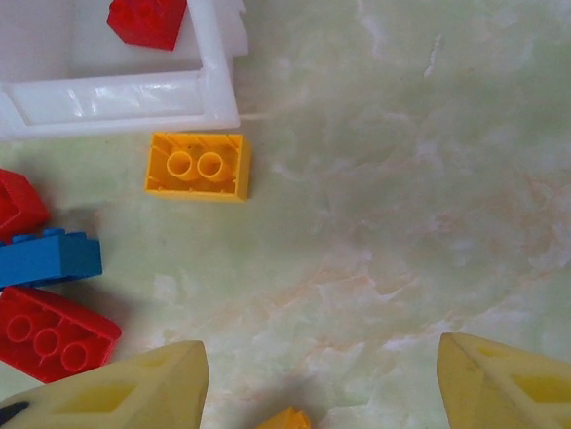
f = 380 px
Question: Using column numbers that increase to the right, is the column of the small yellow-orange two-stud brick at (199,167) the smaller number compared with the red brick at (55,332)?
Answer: No.

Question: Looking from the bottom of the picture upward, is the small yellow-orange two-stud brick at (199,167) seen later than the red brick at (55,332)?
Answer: Yes.

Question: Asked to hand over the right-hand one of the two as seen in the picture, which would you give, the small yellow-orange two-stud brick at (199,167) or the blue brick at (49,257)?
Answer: The small yellow-orange two-stud brick.

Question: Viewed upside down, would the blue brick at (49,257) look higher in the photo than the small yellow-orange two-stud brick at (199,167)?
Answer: Yes.

